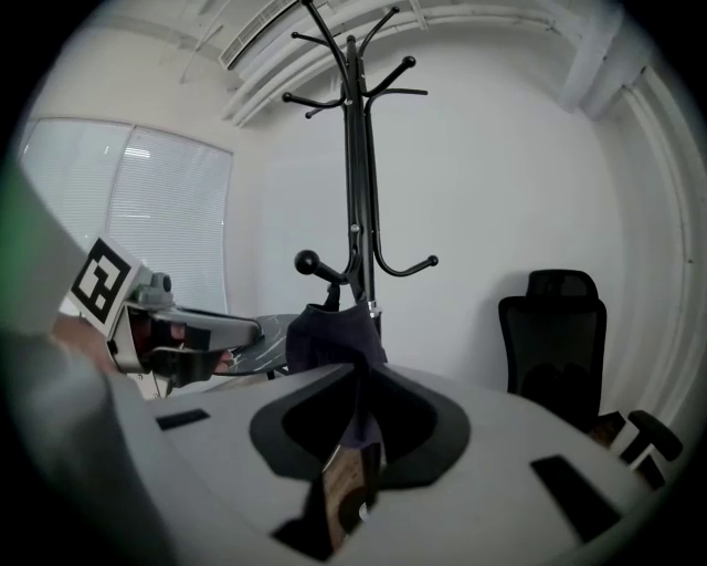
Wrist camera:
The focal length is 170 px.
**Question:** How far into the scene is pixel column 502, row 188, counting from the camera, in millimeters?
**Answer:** 581 mm

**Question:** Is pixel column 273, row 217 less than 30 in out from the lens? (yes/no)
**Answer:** no

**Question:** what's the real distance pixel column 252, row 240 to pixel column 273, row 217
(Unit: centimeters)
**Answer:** 38.9 cm

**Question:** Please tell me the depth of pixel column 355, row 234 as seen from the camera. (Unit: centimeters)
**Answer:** 23.1 cm

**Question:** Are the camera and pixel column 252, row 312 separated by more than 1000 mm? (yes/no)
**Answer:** yes

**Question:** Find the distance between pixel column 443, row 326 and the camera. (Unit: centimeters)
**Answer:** 76.8 cm

